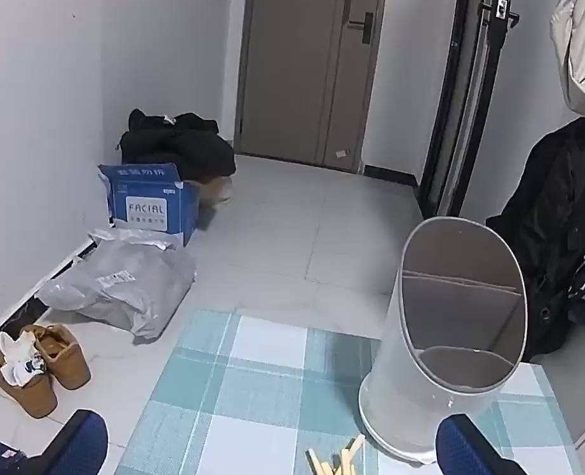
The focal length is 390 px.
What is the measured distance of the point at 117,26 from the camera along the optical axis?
3.685 feet

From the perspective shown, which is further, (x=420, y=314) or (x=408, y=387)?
(x=420, y=314)

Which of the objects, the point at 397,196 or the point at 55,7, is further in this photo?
the point at 397,196

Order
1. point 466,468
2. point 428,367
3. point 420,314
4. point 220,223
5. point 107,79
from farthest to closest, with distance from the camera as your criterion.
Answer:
point 220,223, point 107,79, point 420,314, point 428,367, point 466,468

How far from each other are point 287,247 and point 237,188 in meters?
0.660

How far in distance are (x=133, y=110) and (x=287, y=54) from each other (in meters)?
1.318

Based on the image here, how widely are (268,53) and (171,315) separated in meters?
1.959

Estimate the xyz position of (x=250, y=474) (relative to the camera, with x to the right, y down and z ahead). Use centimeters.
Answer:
(-3.1, 18.0, 26.0)

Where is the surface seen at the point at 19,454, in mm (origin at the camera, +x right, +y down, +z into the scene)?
(-461, 344, 462)

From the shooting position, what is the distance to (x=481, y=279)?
295 mm

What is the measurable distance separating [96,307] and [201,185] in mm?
598

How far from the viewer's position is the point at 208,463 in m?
0.263

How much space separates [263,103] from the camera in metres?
2.518

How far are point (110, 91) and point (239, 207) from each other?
0.827 meters

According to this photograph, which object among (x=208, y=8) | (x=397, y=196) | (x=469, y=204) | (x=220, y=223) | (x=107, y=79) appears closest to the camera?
(x=107, y=79)

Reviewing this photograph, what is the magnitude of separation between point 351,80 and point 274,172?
2.578 feet

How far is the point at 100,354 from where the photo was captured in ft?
2.882

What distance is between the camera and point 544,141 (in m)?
0.615

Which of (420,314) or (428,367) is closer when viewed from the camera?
(428,367)

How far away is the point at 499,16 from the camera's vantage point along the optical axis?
815 millimetres

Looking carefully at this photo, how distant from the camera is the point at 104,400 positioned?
0.755 metres

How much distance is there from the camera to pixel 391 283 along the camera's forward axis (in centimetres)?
138.1

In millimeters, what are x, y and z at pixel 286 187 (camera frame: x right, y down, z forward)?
(-29, -274, 2136)
